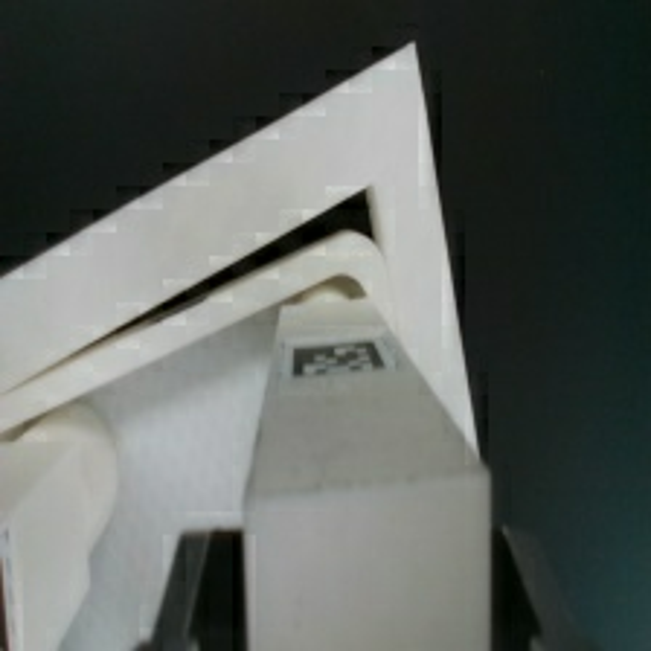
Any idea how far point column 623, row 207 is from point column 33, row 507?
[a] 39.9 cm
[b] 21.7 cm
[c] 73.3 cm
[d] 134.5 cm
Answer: [b]
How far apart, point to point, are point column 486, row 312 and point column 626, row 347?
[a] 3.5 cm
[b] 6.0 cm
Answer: [b]
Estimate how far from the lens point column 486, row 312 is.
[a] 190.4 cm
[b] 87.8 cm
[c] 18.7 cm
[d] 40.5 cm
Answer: [c]
